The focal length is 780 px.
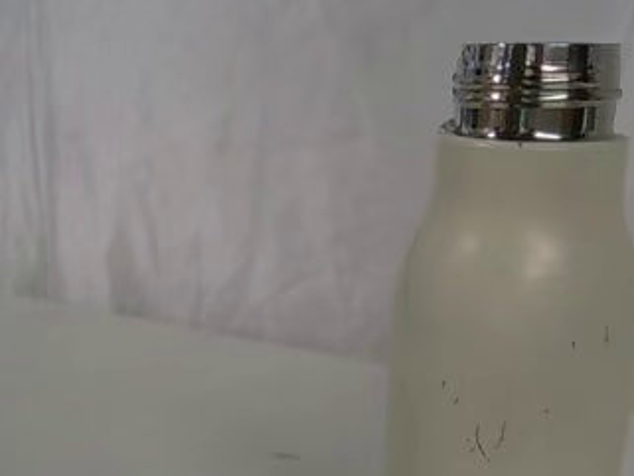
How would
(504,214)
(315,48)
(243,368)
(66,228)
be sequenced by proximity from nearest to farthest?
(504,214) < (243,368) < (315,48) < (66,228)

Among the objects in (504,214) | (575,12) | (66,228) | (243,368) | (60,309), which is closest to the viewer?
(504,214)

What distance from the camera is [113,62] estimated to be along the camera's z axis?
728 millimetres

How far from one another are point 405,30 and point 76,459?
1.260 ft

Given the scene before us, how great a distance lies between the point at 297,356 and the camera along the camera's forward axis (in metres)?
0.613

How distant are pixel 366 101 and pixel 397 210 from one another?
3.44 inches

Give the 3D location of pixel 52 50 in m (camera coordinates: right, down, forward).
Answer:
(-0.254, -0.178, 0.758)

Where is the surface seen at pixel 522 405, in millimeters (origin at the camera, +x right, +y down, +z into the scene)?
(50, 41, 191)

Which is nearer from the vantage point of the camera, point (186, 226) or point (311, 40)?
point (311, 40)

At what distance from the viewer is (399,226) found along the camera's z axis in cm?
62.8

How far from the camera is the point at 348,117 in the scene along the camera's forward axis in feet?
2.075

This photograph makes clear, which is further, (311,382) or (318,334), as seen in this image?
(318,334)

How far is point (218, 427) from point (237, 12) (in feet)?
1.153

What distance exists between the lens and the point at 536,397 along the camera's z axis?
19.0cm

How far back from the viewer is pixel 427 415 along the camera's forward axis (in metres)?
0.200

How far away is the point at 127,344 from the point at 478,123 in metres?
0.495

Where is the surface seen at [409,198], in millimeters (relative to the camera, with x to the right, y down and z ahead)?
(72, -29, 621)

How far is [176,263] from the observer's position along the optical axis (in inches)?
29.00

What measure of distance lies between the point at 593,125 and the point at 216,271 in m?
0.554

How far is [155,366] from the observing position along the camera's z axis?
23.11 inches

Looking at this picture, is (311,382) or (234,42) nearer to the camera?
(311,382)

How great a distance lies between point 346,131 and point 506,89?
0.446 meters

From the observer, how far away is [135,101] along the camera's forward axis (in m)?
0.724
